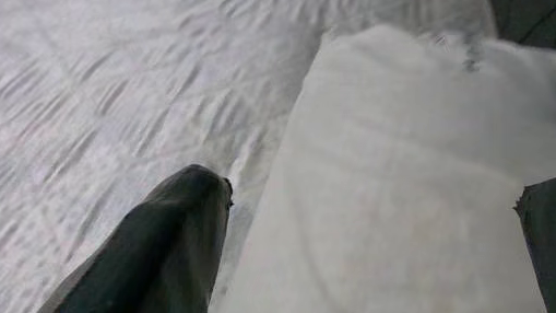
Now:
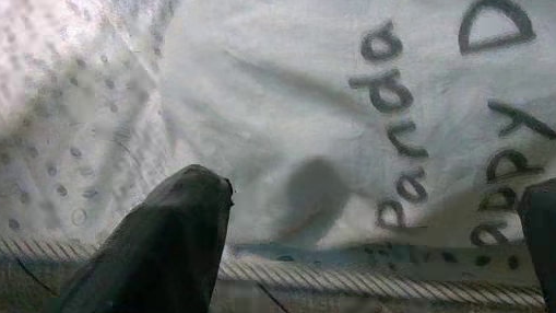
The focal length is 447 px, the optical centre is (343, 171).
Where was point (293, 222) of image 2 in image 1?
out of view
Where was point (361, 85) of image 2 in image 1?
out of view
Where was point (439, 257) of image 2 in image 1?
out of view
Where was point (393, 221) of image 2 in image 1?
out of view
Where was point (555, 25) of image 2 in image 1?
out of view
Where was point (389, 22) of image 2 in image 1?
out of view
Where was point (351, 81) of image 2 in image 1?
out of view
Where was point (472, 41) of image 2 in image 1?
out of view
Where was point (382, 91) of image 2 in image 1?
out of view
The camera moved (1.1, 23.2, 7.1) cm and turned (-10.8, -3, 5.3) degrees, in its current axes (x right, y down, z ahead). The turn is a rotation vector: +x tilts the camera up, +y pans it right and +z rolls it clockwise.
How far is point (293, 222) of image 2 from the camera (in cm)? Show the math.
Same point in image 1: out of view, so can't triangulate
Depth by eye: about 21.0 cm
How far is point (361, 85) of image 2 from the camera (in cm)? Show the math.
Same point in image 1: out of view, so can't triangulate
Depth by eye: about 16.7 cm
